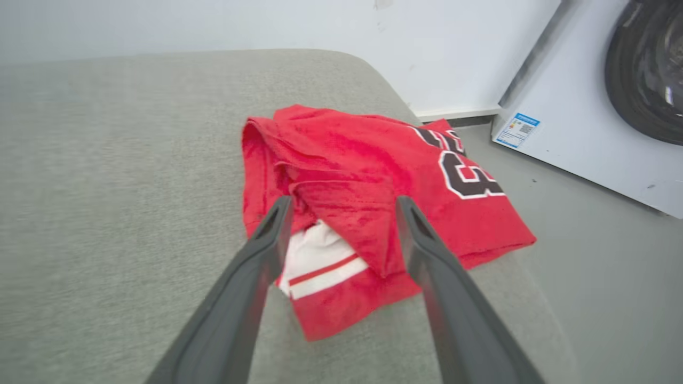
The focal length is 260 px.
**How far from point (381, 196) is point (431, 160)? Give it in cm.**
5.5 cm.

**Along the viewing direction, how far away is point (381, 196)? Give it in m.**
0.171 m.

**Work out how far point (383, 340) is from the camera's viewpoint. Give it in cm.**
15.5 cm.

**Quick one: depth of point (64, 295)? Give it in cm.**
14.1 cm.

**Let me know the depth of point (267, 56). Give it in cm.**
35.3 cm.

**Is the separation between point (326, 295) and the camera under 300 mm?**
Yep.

